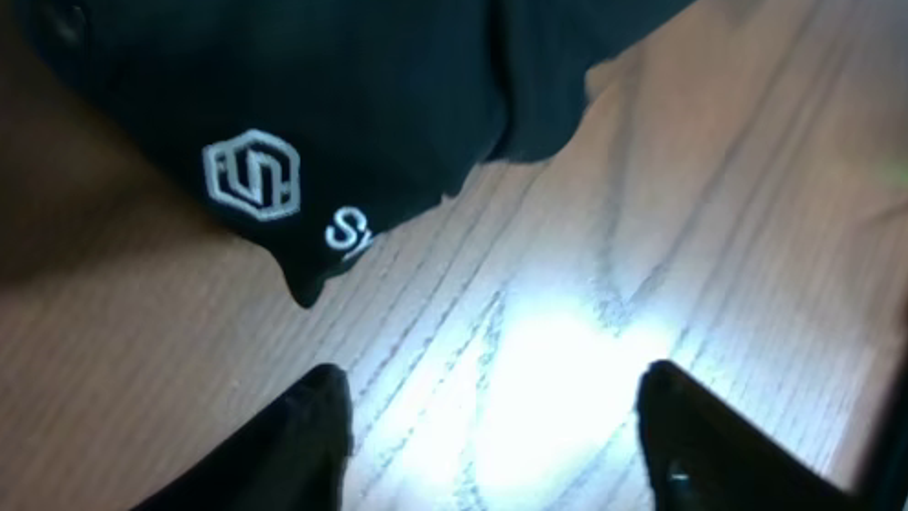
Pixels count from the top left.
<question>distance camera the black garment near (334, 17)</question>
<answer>12.8cm.</answer>
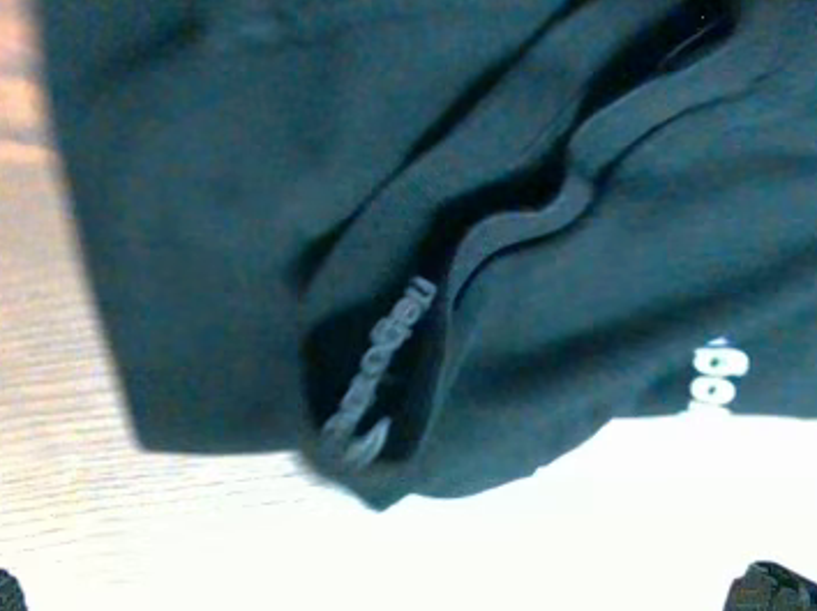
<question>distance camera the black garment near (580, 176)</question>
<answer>21.0cm.</answer>
